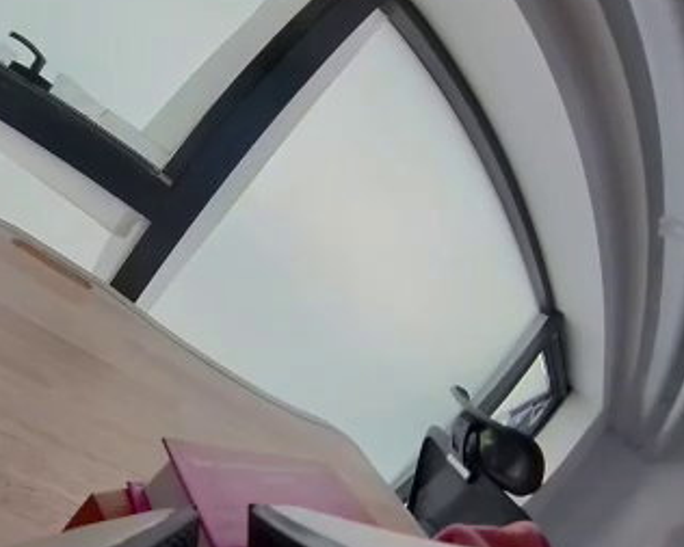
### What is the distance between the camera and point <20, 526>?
6.2cm

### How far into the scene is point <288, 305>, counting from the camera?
95.4cm

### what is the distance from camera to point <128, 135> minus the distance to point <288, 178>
-23.3cm

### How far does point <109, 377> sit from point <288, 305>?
74.6cm

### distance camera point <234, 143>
69.5cm

